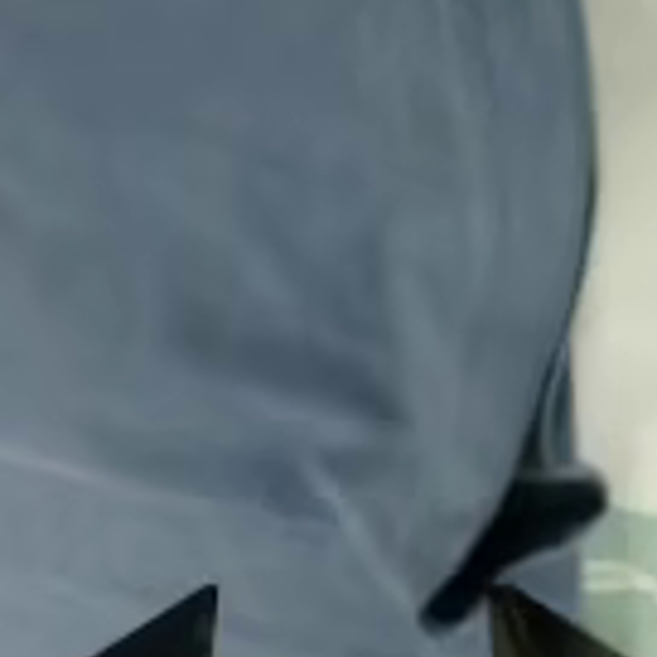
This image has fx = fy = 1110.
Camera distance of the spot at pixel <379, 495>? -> 0.235 m
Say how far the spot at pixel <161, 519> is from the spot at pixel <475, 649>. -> 0.086 m
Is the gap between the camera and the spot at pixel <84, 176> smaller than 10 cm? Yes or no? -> No
